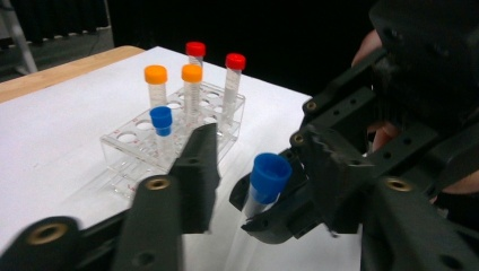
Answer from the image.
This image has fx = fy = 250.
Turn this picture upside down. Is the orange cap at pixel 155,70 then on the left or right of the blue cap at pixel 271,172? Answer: right
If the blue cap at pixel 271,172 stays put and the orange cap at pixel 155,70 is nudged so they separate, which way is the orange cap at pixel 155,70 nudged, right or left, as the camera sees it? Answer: left
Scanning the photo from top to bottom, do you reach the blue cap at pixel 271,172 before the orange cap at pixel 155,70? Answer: no
